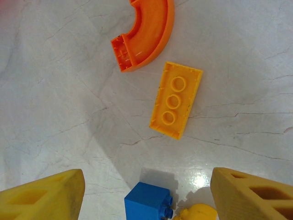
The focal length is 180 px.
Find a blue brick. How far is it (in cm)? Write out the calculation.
Position in the image: (149, 201)
Opposite edges: (124, 200), (172, 200)
Size in pixels = 172 - 124 = 48 px
Actual size ≈ 5.0 cm
Distance = focal length * actual size / size in pixels = 180 * 5.0 / 48 = 18.8 cm
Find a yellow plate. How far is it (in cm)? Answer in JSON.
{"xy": [176, 99], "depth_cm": 16.0}
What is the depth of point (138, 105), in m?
0.191
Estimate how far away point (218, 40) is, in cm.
14.3
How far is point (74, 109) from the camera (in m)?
0.240
